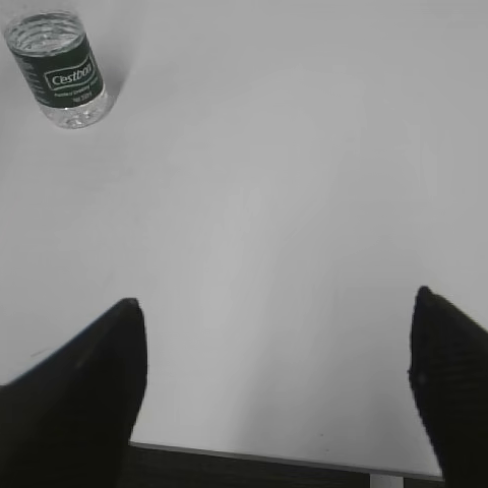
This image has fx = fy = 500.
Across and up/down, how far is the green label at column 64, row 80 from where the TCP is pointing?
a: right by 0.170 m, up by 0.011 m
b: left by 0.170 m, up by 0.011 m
b
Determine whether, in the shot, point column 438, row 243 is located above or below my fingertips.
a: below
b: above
b
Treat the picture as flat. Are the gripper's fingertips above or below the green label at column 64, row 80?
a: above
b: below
b
